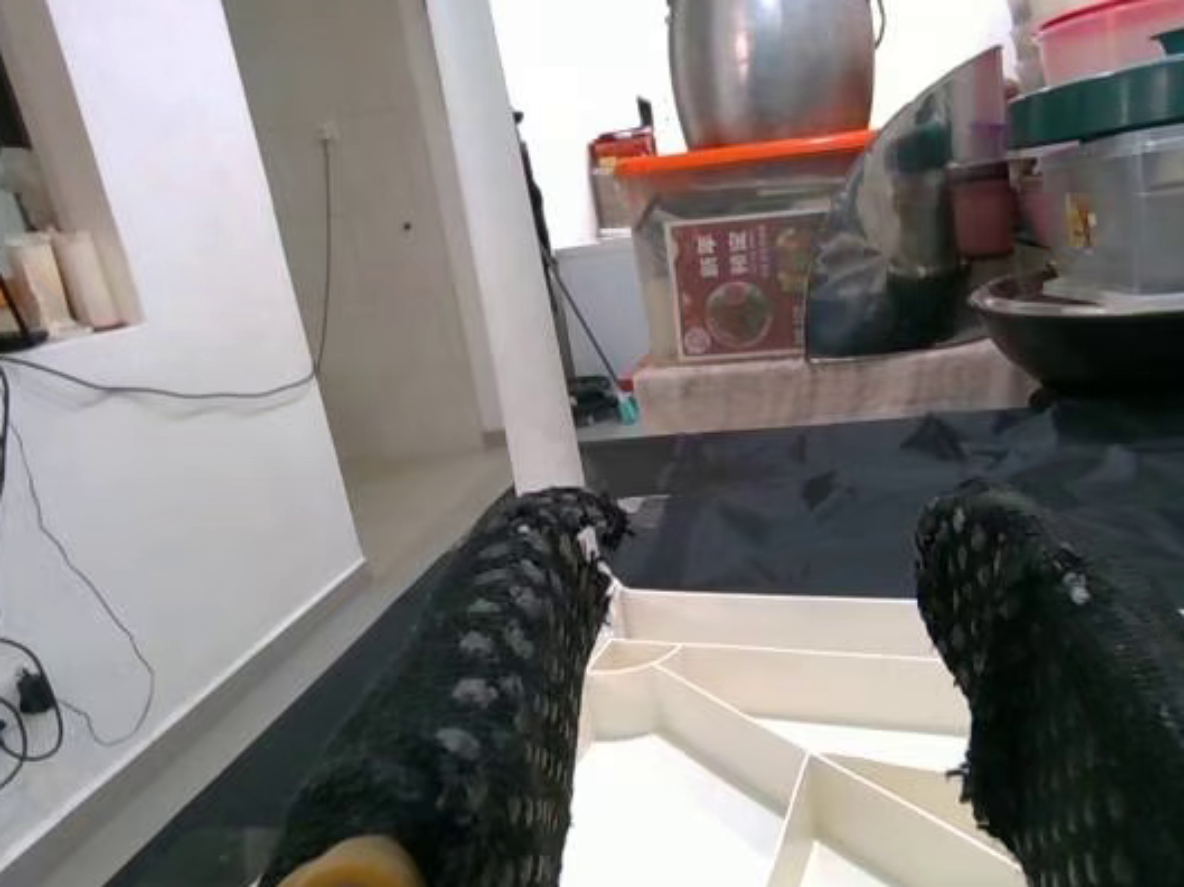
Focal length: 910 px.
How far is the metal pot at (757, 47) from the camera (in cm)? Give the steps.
True span: about 25.3 cm
Edges: (670, 57), (874, 34)
Span in the image = sqrt((874 - 670)^2 + (57 - 34)^2) = 205 px
Depth = focal length * true span / span in the image = 910 * 25.3 / 205 = 112.3 cm
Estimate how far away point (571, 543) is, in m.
0.09
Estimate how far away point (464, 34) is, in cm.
38.3
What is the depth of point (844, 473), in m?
0.67
